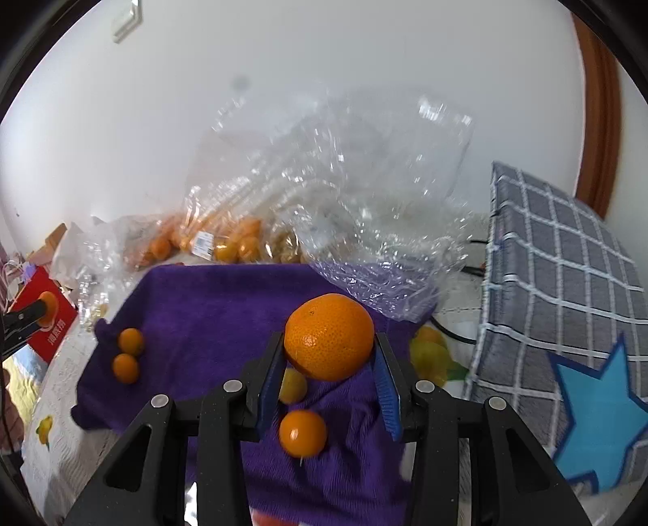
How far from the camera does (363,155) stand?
23.9 centimetres

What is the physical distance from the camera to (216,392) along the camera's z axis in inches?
2.74

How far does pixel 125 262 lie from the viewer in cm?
32.0

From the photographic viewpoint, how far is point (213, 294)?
0.273 m

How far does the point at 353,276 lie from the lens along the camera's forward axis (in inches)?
8.37

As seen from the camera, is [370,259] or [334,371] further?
[370,259]

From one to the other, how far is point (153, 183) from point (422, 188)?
1.694ft

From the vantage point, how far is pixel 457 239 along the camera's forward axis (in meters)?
0.181

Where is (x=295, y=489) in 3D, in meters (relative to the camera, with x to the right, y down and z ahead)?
(-0.022, 0.138, 0.116)

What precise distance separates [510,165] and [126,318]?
59.8cm

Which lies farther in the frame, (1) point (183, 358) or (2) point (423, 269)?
(1) point (183, 358)

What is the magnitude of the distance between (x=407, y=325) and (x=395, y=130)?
0.887 feet

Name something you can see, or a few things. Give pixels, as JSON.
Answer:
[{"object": "clear plastic bag", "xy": [365, 211]}]

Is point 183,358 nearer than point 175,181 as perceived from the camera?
Yes

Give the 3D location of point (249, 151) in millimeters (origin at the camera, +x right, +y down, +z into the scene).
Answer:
(-110, -174, 305)

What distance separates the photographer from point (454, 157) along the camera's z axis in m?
0.140

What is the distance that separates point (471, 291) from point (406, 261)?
0.283 ft

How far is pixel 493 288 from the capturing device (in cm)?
18.1
